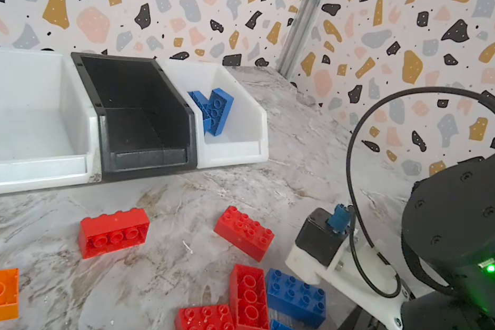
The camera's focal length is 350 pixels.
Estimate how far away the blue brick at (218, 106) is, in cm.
53.7
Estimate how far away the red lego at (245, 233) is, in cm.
39.3
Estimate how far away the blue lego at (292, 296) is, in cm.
34.5
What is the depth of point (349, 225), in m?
0.269
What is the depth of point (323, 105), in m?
0.887
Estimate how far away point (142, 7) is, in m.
0.647
